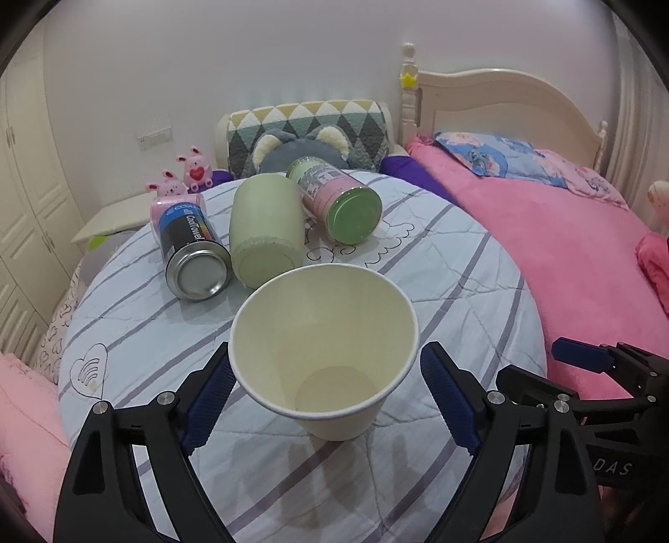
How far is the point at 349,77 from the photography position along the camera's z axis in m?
0.89

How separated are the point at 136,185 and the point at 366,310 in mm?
1645

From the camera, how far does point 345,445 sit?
12.8 centimetres

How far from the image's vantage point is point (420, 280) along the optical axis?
22.4cm

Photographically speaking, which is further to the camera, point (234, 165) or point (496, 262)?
point (234, 165)

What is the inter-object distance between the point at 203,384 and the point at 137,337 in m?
0.17

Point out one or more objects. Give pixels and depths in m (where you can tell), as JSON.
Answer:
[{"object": "pillow", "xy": [298, 153]}, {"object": "cream paper cup", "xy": [324, 351], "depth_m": 0.146}, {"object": "pale green bottle", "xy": [265, 235], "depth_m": 0.197}, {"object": "striped round cushion", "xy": [460, 267], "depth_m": 0.232}, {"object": "green lid", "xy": [338, 200], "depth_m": 0.231}, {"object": "black spray can", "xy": [190, 247], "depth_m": 0.191}]

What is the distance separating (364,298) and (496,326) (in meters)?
0.14

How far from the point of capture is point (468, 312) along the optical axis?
191mm

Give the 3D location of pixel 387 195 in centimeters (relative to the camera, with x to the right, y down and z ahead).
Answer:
(8.4, -11.2, 34.8)

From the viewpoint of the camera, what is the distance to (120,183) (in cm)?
112.3

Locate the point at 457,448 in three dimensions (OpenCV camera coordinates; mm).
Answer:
(77, 104, 114)

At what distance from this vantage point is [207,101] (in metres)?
0.91

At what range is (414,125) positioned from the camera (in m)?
1.01

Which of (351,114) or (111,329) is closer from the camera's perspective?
(111,329)

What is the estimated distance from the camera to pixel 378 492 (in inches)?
4.07

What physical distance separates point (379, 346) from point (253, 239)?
128mm

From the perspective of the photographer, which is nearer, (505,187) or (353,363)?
(353,363)
